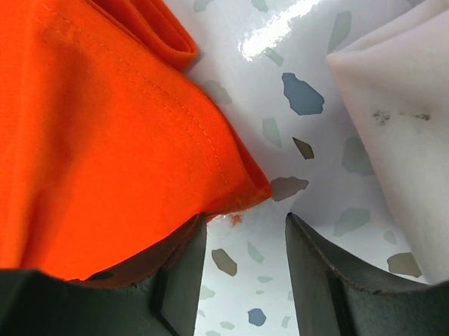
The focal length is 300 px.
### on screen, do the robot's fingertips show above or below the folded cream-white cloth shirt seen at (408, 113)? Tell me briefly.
In the photo, the robot's fingertips are below the folded cream-white cloth shirt seen at (408, 113).

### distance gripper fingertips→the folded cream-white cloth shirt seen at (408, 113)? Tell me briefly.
approx 91 mm

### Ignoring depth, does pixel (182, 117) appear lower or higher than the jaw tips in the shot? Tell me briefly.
Pixel (182, 117) is higher in the shot.

